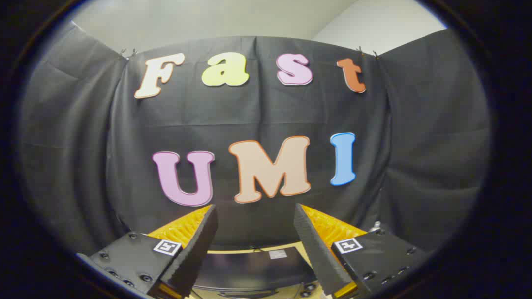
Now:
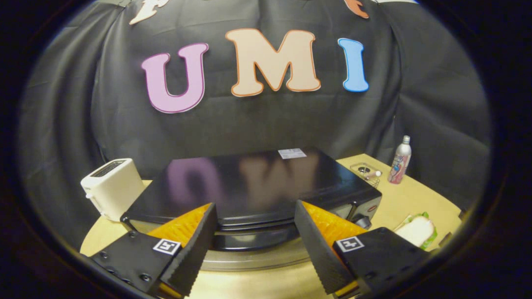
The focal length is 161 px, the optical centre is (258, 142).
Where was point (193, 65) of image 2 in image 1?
[201, 172]
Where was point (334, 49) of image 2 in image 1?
[326, 148]
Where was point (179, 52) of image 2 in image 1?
[188, 157]
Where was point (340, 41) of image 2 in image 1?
[333, 138]
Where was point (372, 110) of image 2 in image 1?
[357, 195]
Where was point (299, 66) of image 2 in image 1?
[293, 173]
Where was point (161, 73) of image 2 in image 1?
[172, 172]
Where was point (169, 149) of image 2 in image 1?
hidden
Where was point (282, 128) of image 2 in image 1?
[276, 222]
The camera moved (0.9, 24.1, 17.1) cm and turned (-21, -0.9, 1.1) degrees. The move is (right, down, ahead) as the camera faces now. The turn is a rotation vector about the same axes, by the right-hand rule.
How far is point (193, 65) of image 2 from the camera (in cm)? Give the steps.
In image 1: (201, 172)
Lens distortion: too large to triangulate
Estimated depth: about 52.4 cm
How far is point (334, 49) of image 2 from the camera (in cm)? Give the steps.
In image 1: (326, 148)
Lens distortion: too large to triangulate
Estimated depth: about 56.3 cm
